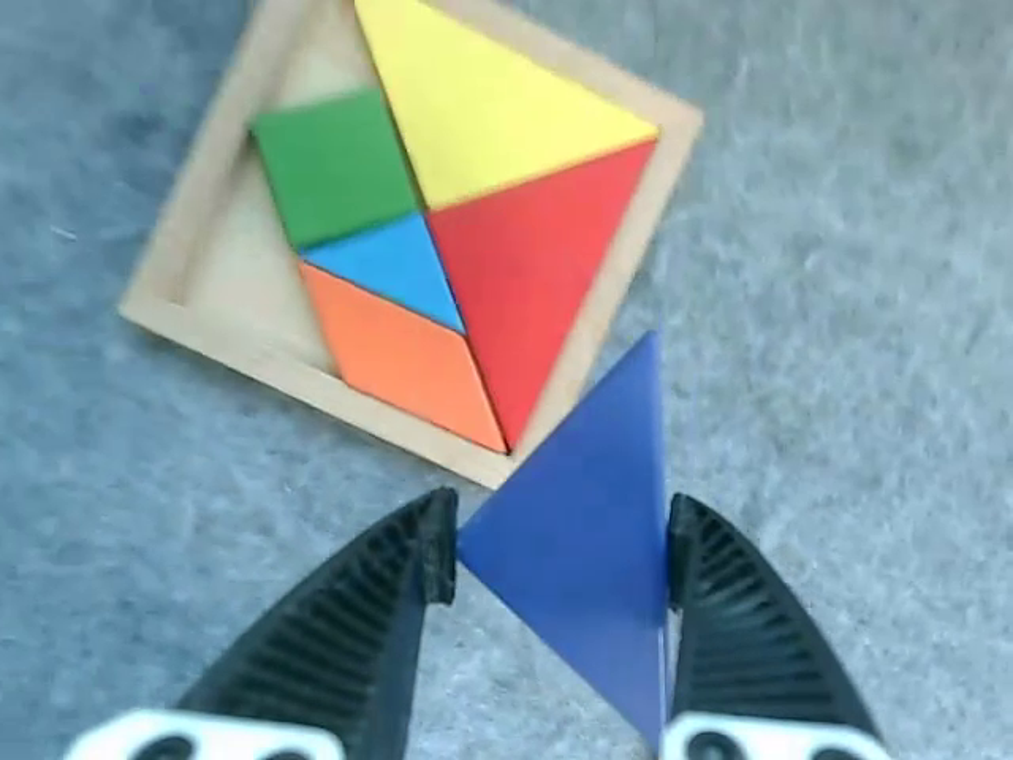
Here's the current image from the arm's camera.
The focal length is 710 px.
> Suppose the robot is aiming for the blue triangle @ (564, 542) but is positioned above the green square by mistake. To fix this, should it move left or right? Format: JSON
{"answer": "right"}
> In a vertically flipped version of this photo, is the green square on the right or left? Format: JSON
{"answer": "left"}
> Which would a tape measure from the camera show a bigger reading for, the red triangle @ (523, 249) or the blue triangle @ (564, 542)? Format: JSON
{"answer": "the red triangle"}
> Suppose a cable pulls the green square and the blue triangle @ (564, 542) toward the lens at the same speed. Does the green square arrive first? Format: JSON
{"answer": "no"}
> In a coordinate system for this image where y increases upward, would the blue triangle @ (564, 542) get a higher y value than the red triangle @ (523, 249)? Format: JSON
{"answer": "no"}
